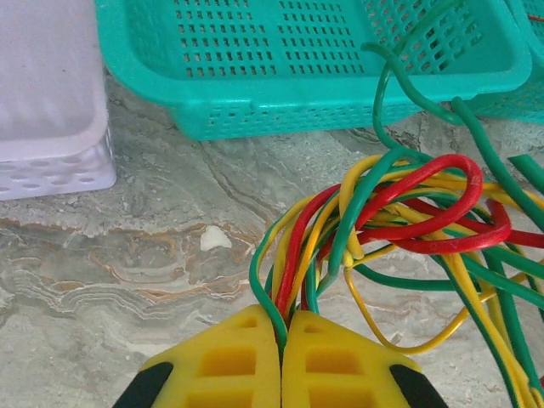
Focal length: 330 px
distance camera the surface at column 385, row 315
24.7 cm.
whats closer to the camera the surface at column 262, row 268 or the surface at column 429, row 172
The surface at column 429, row 172.
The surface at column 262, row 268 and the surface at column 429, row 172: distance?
17.3 cm.
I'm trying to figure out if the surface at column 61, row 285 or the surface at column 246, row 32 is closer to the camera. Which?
The surface at column 61, row 285.
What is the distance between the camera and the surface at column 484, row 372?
25.2 cm.
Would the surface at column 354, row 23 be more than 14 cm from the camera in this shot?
Yes.
